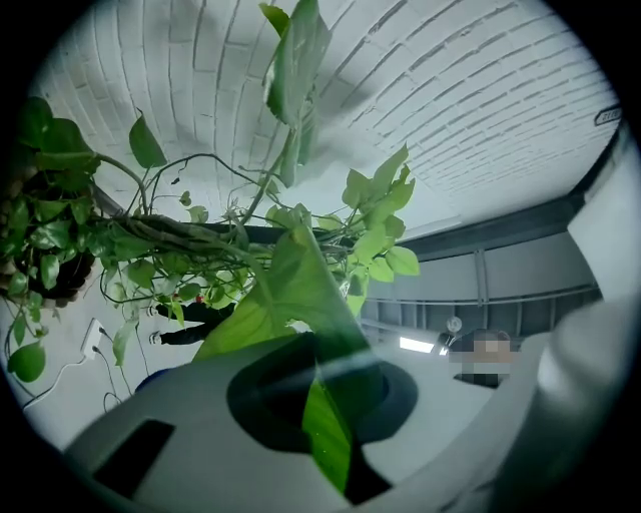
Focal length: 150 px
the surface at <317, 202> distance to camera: 0.89m.
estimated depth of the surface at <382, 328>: 2.69m.
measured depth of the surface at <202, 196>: 0.68m.
